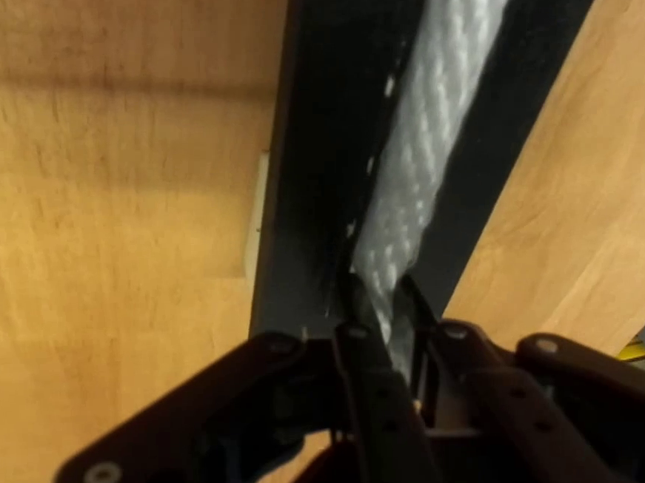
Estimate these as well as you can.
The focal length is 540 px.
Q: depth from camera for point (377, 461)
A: 3.1 inches
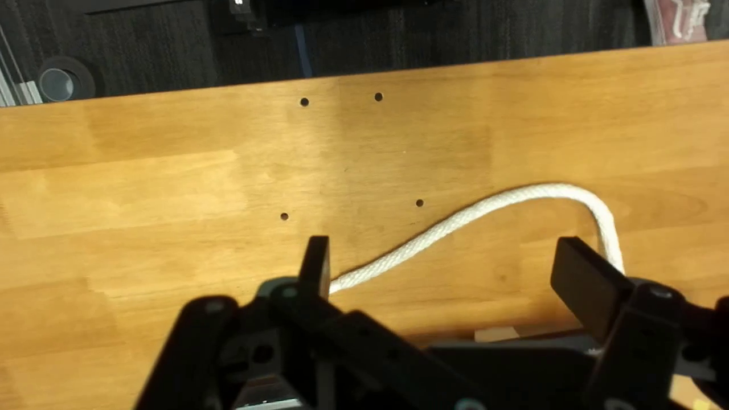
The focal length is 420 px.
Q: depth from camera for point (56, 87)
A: 46.8 inches
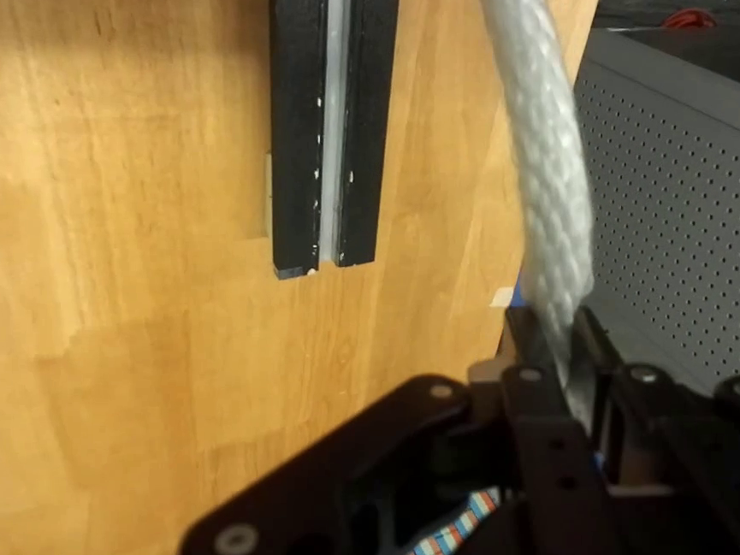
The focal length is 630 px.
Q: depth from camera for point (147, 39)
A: 14.2 inches
